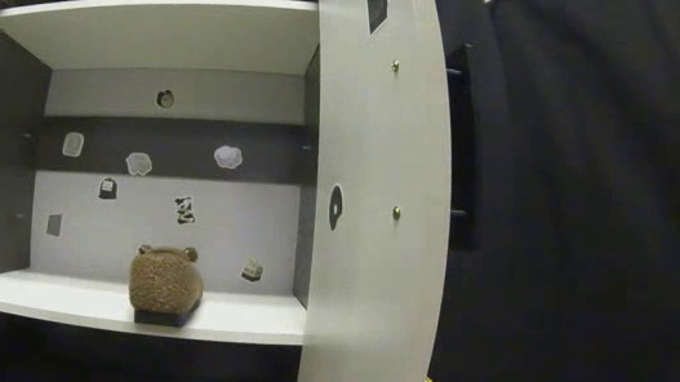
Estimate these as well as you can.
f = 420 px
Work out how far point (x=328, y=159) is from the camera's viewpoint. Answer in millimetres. 420
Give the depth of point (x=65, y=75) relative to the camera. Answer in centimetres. 65.3
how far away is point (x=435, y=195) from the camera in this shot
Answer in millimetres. 210
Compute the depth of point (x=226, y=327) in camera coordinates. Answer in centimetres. 43.9
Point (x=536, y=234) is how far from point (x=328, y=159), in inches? 29.4
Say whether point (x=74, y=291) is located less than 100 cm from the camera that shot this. yes
